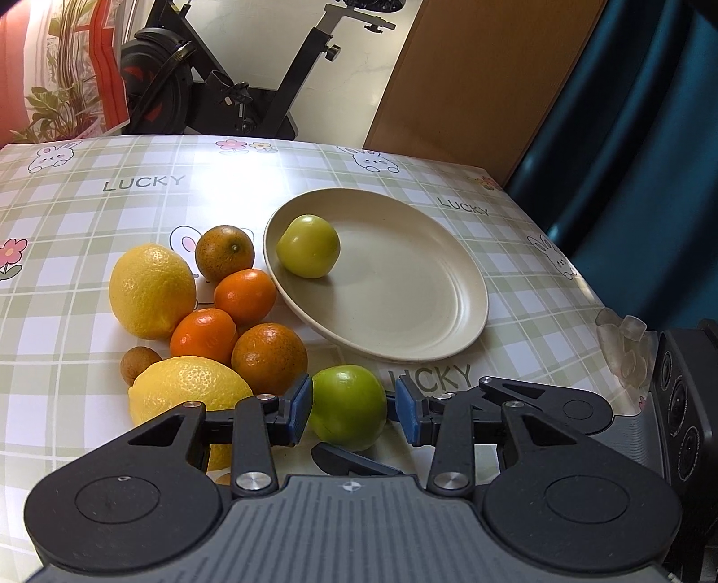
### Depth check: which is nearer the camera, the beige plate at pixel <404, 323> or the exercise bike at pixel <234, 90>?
the beige plate

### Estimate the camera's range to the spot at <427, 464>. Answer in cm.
roughly 18.9 cm

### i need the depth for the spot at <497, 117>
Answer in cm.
roughly 53.5 cm

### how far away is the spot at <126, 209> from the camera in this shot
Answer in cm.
roughly 24.8 cm

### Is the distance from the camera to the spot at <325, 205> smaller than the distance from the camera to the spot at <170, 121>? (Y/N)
Y

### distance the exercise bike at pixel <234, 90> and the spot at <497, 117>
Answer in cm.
roughly 62.0 cm

